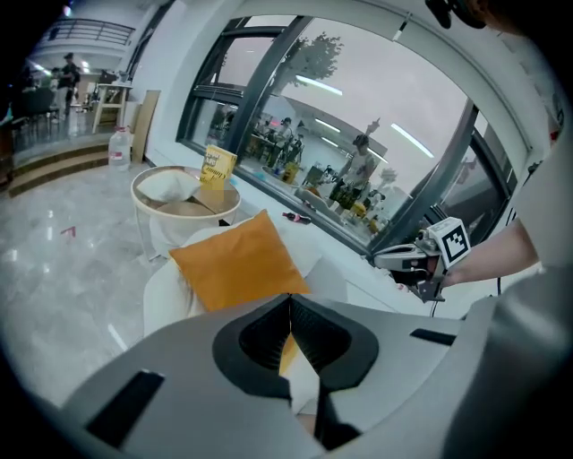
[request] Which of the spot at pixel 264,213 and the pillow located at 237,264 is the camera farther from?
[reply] The spot at pixel 264,213.
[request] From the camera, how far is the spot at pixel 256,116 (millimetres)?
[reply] About 1057 millimetres.
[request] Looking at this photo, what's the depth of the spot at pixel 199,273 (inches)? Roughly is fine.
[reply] About 14 inches.
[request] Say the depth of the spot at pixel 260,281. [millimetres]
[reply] About 432 millimetres.
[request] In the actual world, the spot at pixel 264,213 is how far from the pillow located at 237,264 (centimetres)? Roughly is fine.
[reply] About 24 centimetres.
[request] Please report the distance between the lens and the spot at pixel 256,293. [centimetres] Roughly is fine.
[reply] About 41 centimetres.
